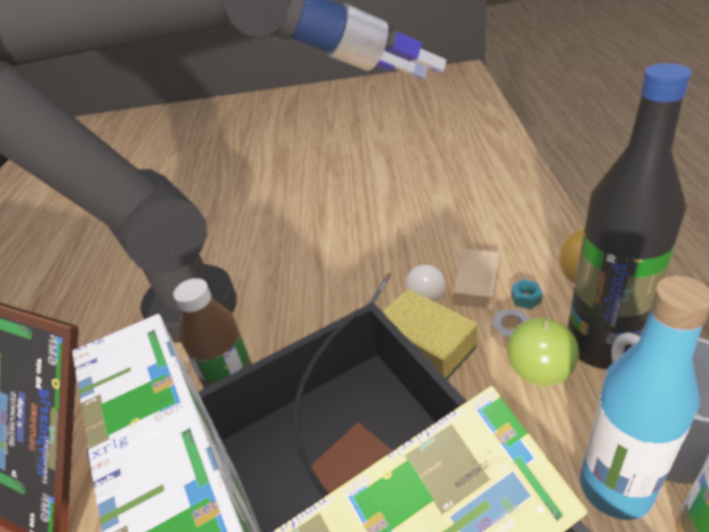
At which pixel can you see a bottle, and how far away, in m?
(646, 405), 0.360 m

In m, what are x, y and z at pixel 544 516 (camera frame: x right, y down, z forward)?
(0.083, 0.110, 0.239)

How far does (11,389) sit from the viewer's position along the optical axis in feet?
1.577

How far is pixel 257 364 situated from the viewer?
1.738 ft

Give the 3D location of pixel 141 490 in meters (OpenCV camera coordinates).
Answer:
(-0.104, 0.109, 0.266)

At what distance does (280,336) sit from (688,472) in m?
0.431

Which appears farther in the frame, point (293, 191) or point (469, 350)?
point (293, 191)

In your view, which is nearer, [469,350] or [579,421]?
[579,421]

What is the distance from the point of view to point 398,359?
55.5cm

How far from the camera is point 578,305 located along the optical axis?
0.542 m

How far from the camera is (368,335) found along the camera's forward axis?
23.12 inches

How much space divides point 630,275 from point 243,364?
1.226 ft

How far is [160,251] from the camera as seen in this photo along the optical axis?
589 millimetres

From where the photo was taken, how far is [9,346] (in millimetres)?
476

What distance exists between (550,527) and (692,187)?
6.500 ft

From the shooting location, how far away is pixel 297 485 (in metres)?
0.507

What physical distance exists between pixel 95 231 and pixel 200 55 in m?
0.536
